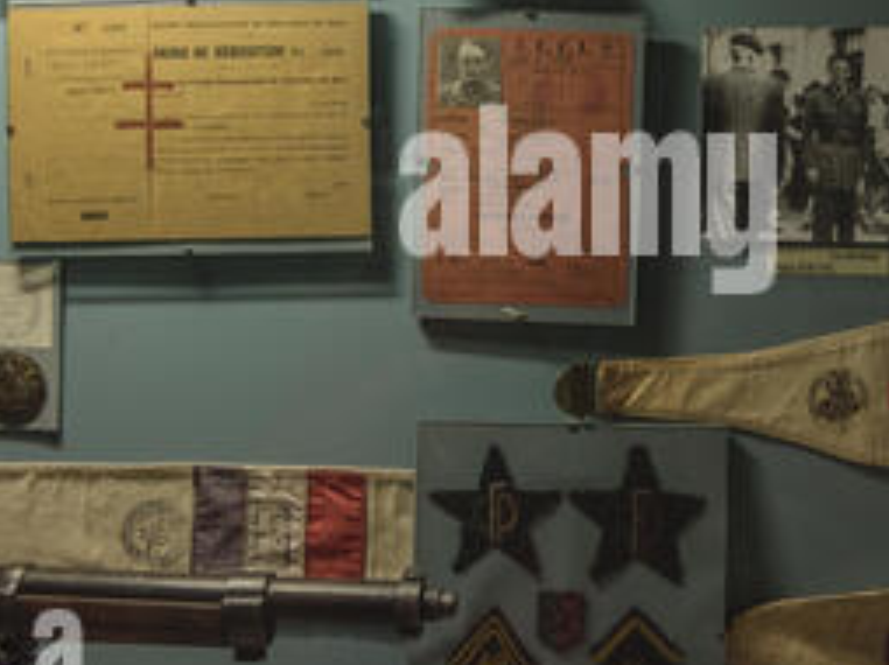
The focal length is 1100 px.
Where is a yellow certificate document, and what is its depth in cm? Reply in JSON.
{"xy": [190, 120], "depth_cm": 59.9}
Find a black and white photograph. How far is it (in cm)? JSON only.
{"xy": [852, 127], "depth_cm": 59.7}
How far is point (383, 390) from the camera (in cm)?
60.8
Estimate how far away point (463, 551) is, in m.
0.592
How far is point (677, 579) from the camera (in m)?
0.591
